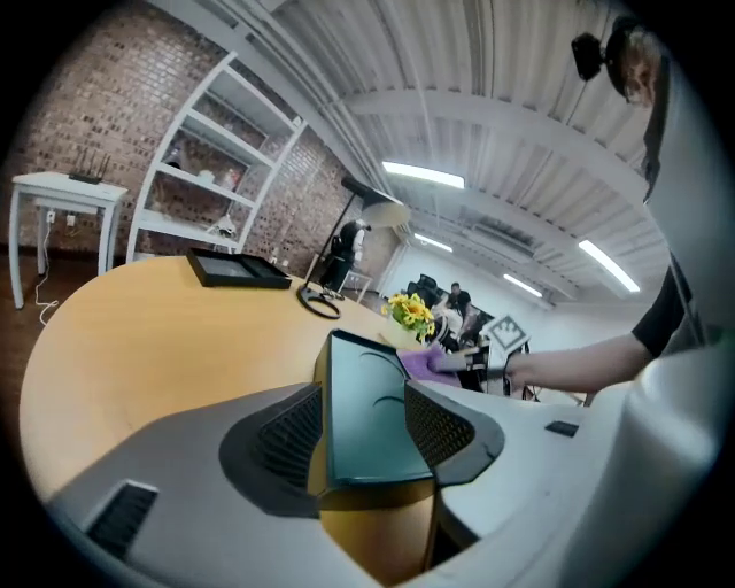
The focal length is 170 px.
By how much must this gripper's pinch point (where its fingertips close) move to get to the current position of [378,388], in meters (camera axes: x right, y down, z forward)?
(0.007, 0.077, 0.107)

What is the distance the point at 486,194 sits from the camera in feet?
8.022

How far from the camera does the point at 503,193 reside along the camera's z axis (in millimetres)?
2183

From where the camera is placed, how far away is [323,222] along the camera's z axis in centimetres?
305.1

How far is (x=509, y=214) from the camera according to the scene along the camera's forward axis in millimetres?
2330

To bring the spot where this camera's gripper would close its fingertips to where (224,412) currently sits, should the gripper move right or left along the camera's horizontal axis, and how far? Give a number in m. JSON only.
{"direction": "left", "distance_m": 0.062}

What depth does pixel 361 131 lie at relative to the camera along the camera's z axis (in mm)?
2052

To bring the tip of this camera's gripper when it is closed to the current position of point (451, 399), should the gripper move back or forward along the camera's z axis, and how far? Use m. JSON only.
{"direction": "back", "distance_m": 0.042}

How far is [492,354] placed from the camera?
0.800ft

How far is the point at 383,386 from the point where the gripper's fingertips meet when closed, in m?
0.139

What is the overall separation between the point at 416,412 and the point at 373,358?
0.208 m

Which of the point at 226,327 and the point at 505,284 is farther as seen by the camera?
the point at 505,284

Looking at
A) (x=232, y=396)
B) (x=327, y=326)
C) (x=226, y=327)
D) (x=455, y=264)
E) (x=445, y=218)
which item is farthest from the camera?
(x=455, y=264)

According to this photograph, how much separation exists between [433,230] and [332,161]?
3154 millimetres

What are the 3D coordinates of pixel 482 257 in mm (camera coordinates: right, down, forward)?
(3194, -963, 4253)

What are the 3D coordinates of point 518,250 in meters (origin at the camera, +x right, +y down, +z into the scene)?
(3.208, -0.886, 2.960)

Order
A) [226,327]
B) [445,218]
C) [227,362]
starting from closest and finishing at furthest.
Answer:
[227,362], [226,327], [445,218]

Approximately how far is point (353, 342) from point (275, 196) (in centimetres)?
261.7

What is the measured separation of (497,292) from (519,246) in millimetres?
1597

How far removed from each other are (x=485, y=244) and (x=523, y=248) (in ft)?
2.783

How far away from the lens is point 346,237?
8.184 ft

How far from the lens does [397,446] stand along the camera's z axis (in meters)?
0.139

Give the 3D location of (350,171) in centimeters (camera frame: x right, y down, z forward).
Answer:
(-30.6, -225.2, 284.9)

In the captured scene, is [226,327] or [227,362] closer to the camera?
[227,362]

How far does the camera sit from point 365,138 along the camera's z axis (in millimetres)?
2236

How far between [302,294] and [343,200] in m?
3.193

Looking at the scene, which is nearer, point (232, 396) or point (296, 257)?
point (232, 396)
